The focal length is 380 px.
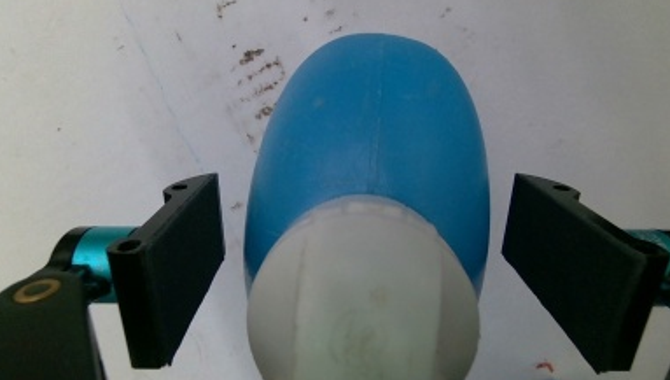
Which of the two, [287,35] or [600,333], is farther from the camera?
[287,35]

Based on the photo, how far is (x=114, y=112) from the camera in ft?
0.805

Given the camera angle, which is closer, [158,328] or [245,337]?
[158,328]

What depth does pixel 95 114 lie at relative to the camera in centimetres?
24.7

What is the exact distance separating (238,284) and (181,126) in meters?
0.111

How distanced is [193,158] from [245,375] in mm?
155

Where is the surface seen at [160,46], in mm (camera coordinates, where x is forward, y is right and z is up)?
(237, -111, 91)

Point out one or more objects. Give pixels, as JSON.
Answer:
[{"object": "bottle", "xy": [380, 142]}]

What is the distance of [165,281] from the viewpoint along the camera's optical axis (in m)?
0.076

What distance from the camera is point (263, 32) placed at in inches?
9.07

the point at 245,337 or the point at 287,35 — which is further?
the point at 245,337

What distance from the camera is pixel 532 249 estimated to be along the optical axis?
0.325 ft

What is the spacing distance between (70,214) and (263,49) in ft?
0.572

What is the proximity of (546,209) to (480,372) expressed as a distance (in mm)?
200

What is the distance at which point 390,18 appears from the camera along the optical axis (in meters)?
0.223

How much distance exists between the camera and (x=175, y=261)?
81mm

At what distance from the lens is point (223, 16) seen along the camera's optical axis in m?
0.231

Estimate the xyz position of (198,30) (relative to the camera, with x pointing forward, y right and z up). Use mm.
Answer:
(233, -85, 99)
